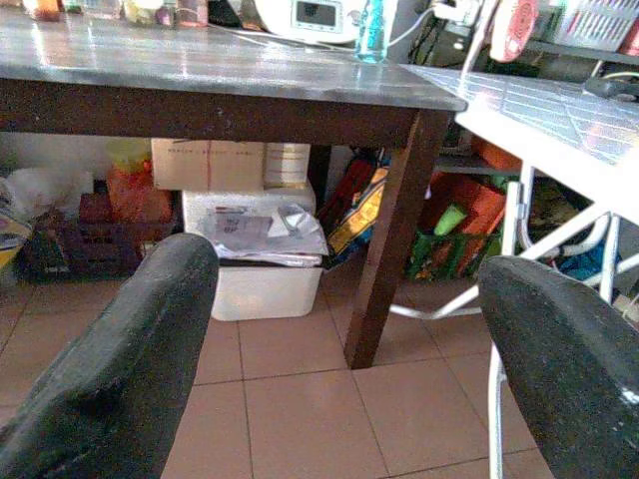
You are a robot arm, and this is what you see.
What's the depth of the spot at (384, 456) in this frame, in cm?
Maybe 89.1 centimetres.
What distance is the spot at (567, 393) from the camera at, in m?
The depth is 0.070 metres.
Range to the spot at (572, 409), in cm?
It's about 6.9 centimetres away.
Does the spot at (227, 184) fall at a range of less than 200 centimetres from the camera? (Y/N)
Y
